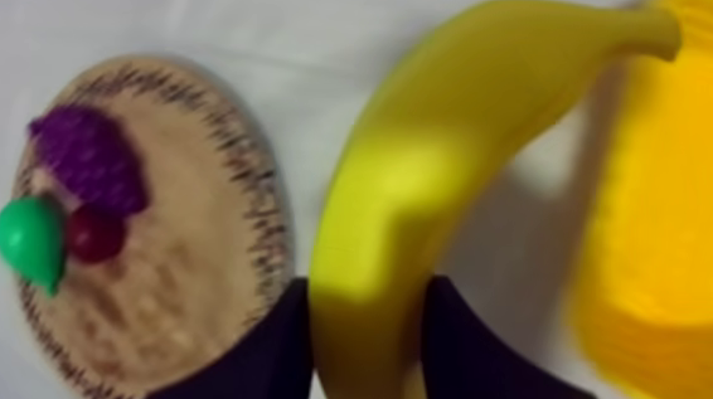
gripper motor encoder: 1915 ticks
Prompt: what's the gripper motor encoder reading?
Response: 1915 ticks

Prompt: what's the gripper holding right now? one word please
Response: banana

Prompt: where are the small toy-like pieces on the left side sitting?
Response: they're on a round wooden-looking plate with a patterned rim.

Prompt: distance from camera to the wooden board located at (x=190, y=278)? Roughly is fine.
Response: 35 cm

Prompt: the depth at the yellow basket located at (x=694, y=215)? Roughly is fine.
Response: 26 cm

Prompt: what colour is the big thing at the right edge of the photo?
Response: bright yellow-orange

